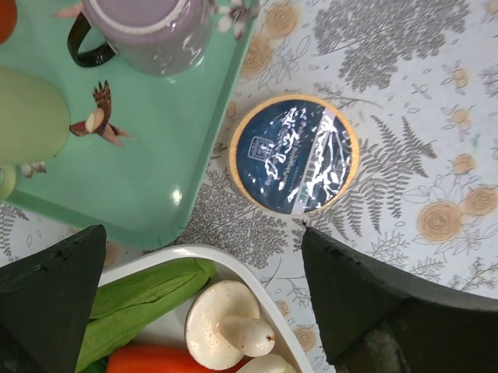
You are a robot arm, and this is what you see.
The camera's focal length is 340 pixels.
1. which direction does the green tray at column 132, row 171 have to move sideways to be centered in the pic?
right
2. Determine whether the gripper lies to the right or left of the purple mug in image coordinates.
right
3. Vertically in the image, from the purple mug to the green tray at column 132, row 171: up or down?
down
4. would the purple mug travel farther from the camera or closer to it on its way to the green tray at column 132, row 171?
farther
